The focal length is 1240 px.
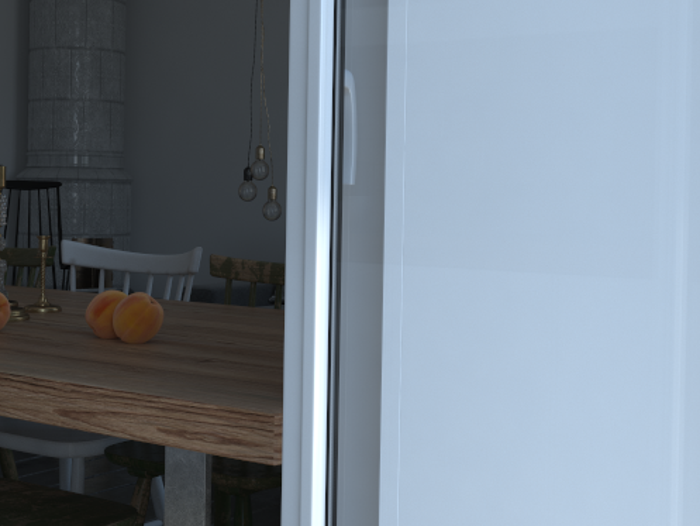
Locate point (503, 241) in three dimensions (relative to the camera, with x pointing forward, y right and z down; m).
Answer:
(16.87, 2.05, -0.29)

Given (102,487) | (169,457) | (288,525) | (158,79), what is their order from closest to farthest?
(288,525), (169,457), (102,487), (158,79)

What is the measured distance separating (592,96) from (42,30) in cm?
1086

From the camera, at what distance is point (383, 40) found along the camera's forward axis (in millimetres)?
16540

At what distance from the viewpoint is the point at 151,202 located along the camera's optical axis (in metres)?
7.84

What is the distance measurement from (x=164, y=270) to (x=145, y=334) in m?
0.95

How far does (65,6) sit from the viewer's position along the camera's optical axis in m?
7.38

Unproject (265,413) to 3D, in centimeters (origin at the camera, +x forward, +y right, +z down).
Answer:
(147, -10, 18)

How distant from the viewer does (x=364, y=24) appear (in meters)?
16.4

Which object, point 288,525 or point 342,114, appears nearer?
point 288,525

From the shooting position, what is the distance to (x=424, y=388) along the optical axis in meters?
16.5

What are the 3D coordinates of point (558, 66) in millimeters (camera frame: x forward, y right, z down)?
(16908, 2808, -2656)

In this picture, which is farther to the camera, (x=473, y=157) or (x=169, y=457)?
(x=473, y=157)

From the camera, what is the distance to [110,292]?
2.16 metres

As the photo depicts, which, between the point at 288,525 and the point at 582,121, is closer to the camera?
the point at 288,525

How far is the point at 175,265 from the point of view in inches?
118

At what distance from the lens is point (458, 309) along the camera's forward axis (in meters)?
16.7

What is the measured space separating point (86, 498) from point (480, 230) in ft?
48.9

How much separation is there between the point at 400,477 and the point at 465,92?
16.9 ft

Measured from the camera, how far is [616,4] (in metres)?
16.9

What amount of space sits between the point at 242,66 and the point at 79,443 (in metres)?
5.05

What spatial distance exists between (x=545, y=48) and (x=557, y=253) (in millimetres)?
2762

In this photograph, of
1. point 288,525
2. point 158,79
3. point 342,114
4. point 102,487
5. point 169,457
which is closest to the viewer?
point 288,525
